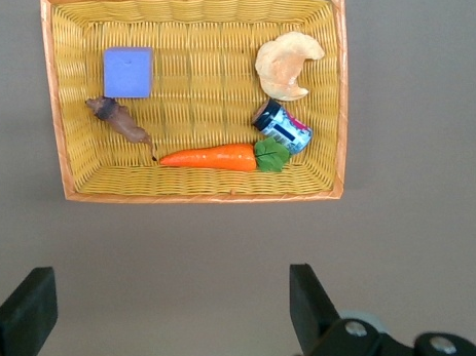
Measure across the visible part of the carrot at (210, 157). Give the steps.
True size ≈ 13.5 cm
Edge pixels: (163, 157), (255, 157)
Apparent size = 255 - 163 = 92 px
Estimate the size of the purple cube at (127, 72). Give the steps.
True size ≈ 6.5 cm
Edge pixels: (127, 47), (127, 96)
Apparent size = 96 - 47 = 49 px
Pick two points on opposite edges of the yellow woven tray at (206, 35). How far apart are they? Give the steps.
True size ≈ 38.6 cm
Edge pixels: (52, 98), (347, 94)
Apparent size = √((347 - 52)² + (98 - 94)²) = 295 px
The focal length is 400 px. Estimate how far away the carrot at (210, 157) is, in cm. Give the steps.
Depth = focal length · true size / apparent size = 400 · 13.5 / 92 = 58.7 cm
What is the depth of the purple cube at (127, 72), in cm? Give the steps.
Depth = focal length · true size / apparent size = 400 · 6.5 / 49 = 53.1 cm
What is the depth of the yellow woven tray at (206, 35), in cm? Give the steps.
Depth = focal length · true size / apparent size = 400 · 38.6 / 295 = 52.3 cm
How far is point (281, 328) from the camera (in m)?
0.65
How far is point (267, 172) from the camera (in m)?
0.58
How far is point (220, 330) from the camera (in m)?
0.66
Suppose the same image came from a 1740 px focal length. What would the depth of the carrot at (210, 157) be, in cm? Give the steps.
Depth = focal length · true size / apparent size = 1740 · 13.5 / 92 = 255.3 cm
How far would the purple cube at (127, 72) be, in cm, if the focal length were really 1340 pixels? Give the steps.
Depth = focal length · true size / apparent size = 1340 · 6.5 / 49 = 177.8 cm
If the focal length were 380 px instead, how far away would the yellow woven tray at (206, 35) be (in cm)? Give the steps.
Depth = focal length · true size / apparent size = 380 · 38.6 / 295 = 49.7 cm
